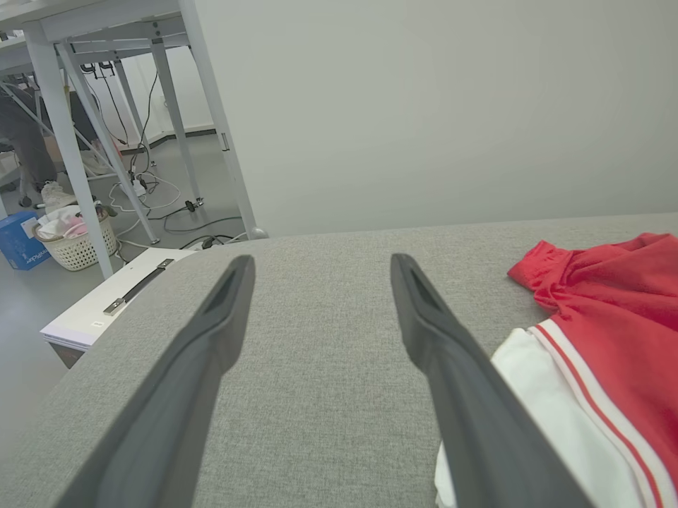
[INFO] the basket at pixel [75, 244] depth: 44.3 in
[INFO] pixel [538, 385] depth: 9.0 in
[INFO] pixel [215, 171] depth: 79.6 in
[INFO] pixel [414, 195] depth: 25.6 in
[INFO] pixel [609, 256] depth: 11.0 in
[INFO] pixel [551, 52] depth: 19.5 in
